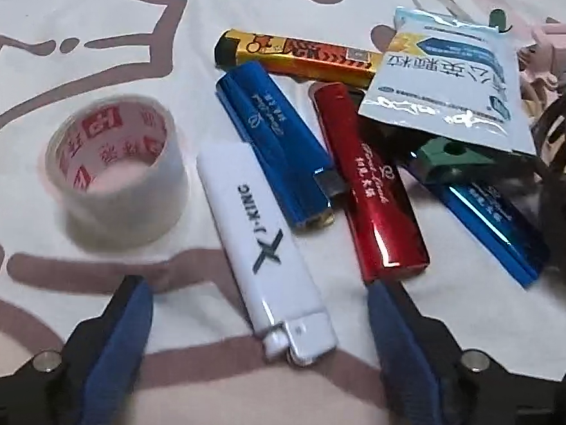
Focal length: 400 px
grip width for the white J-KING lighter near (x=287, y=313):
2.0cm.
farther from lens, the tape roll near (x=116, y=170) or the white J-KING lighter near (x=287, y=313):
The tape roll.
